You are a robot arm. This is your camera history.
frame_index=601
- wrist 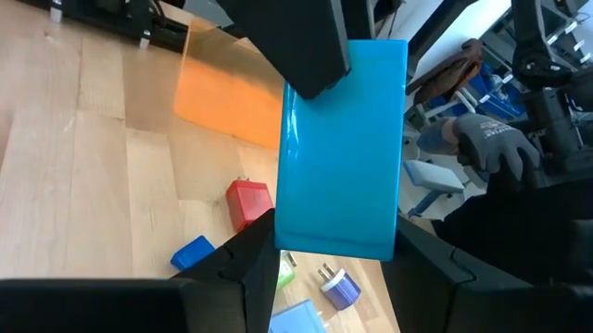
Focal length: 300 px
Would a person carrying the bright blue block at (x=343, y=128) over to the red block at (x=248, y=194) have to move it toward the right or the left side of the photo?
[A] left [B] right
[A]
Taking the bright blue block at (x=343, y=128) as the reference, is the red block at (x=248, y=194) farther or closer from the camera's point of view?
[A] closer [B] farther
[B]
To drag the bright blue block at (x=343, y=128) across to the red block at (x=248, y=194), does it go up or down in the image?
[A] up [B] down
[B]
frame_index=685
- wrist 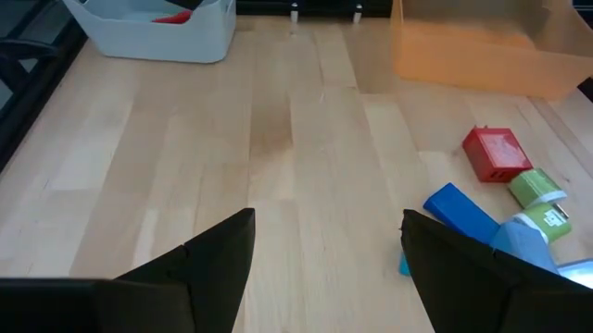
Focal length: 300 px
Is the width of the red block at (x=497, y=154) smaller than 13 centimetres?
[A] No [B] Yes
[B]
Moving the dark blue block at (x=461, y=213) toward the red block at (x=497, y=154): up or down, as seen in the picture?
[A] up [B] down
[A]
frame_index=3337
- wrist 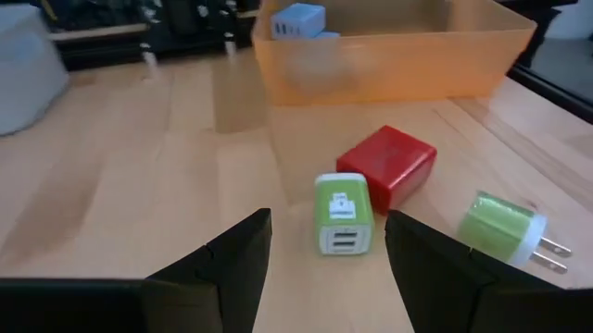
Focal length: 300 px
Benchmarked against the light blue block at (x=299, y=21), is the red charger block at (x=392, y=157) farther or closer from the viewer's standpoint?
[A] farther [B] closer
[B]
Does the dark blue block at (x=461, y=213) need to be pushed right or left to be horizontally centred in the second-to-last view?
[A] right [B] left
[B]
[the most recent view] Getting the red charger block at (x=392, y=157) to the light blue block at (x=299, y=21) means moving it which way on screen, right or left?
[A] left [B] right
[A]
